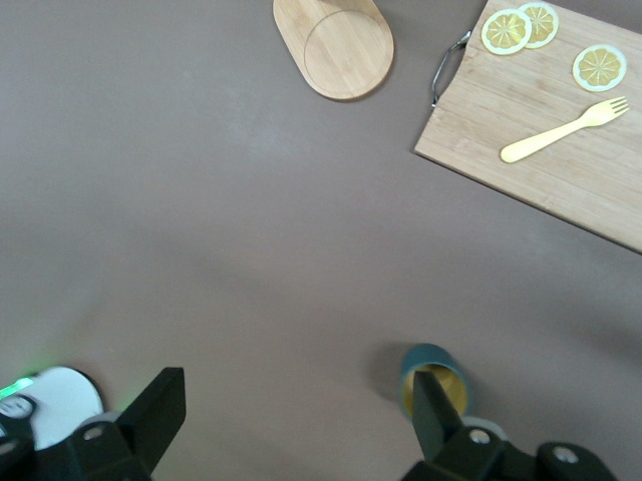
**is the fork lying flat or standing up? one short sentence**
The fork is lying flat.

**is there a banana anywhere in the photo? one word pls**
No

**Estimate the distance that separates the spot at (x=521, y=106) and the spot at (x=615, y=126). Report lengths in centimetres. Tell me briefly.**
Around 11.5 cm.

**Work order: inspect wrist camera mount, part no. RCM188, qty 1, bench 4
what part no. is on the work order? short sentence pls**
The part number is RCM188.

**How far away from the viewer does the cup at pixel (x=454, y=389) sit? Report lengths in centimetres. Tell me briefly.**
I'd estimate 47.2 cm.

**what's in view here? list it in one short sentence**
There are two wooden boards, three citrus slices, a fork, a blue and yellow cup-like object, a white round object and black gripper parts on a grey surface.

